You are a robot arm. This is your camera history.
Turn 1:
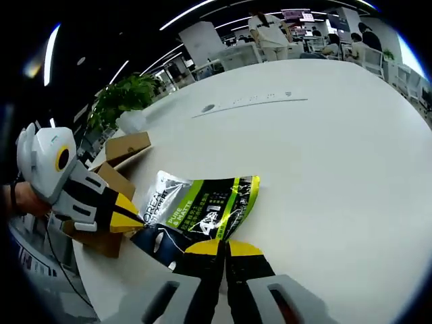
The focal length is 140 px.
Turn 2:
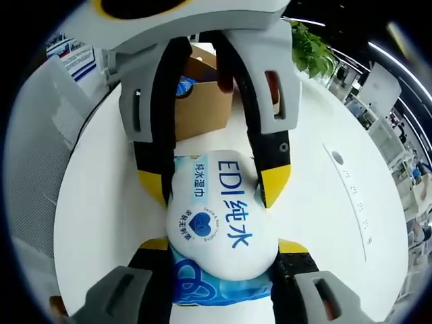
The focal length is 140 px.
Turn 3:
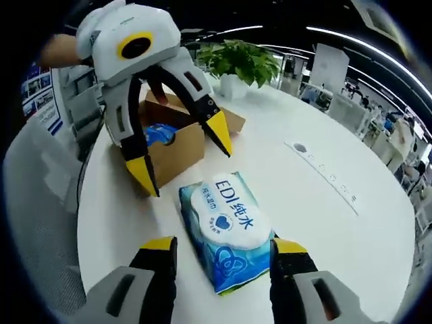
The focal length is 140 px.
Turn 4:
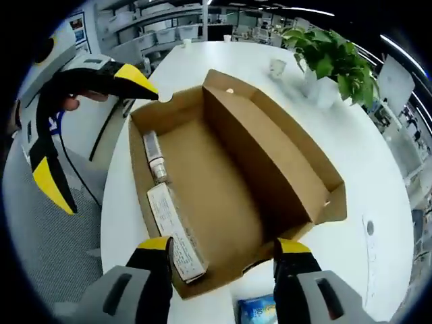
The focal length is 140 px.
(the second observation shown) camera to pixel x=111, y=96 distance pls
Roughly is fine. Roughly 0.28 m.
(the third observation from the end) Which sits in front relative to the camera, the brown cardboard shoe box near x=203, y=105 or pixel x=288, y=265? Pixel x=288, y=265.
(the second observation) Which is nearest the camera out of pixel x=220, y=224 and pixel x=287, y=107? Pixel x=287, y=107.
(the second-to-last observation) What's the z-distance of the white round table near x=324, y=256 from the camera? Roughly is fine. Roughly 0.16 m.
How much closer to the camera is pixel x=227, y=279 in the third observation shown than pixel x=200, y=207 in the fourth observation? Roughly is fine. 0.10 m.
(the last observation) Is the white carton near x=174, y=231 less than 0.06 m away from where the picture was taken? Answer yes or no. No.
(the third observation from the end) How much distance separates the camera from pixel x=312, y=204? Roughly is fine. Roughly 0.19 m.
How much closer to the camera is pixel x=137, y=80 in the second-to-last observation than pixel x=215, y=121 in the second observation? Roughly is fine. 0.11 m.
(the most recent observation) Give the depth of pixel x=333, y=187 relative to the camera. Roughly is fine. Roughly 0.21 m.
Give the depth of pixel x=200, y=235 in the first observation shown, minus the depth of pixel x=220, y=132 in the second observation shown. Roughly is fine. -0.11 m.
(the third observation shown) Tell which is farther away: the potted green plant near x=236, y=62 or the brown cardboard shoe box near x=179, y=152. The potted green plant.
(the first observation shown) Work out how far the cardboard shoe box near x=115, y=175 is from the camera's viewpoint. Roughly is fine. Roughly 0.21 m.
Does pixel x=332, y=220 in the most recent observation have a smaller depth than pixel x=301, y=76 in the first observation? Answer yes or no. Yes.
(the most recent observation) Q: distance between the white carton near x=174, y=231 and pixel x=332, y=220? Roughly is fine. Roughly 0.17 m.
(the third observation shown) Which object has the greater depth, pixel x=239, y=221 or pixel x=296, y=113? Pixel x=296, y=113.
